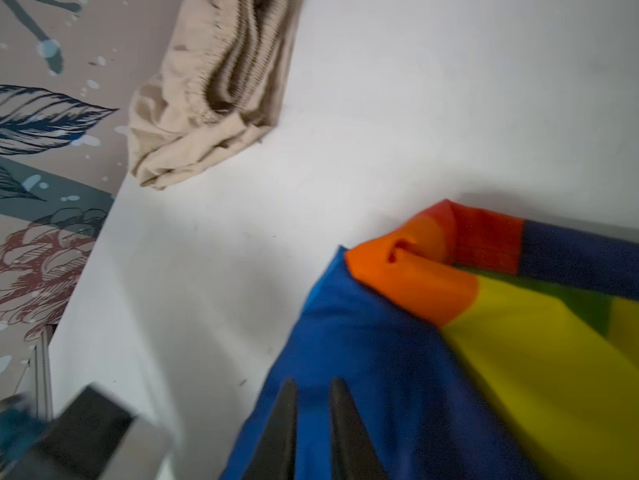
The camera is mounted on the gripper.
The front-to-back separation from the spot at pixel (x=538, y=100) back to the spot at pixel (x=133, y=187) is 29.0 centimetres.
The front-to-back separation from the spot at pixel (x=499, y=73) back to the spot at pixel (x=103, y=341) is 20.2 centimetres.
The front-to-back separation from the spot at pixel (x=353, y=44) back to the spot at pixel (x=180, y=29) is 13.8 centimetres.
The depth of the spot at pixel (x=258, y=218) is 22.7 centimetres.
